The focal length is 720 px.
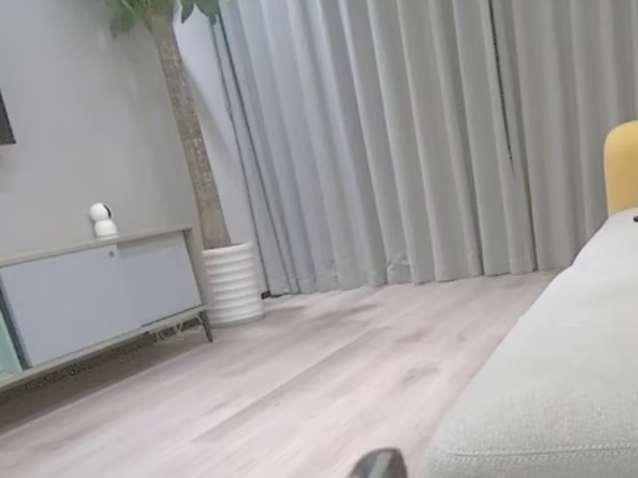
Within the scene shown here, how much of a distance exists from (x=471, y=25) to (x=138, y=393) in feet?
7.783

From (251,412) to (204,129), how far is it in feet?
7.345

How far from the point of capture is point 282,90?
428.9 centimetres

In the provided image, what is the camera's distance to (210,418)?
2170mm

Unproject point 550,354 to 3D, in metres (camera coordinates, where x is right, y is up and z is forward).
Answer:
(0.264, -0.127, 0.824)

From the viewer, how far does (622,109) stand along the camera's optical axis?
11.520 feet

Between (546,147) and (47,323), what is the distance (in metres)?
2.352

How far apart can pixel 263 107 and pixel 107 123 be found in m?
0.969

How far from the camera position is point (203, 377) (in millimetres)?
2731

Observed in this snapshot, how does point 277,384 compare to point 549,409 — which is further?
point 277,384

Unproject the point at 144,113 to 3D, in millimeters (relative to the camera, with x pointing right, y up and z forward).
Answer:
(-736, 528, 3818)

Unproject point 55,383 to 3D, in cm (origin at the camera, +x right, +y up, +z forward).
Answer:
(-97.8, -56.4, 308.4)

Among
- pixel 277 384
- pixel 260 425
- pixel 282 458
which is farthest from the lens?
pixel 277 384

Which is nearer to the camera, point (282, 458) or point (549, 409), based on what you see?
point (549, 409)

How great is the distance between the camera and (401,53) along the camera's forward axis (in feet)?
13.066

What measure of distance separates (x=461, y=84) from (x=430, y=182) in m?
0.509

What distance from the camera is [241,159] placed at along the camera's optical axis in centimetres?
439.4

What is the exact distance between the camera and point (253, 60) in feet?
14.243

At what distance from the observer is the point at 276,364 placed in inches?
106.76

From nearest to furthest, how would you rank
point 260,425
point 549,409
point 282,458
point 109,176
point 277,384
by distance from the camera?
point 549,409
point 282,458
point 260,425
point 277,384
point 109,176

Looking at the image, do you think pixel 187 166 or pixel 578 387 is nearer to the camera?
pixel 578 387

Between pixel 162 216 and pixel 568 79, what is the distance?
2.022 m

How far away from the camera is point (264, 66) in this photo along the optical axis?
431.6 cm
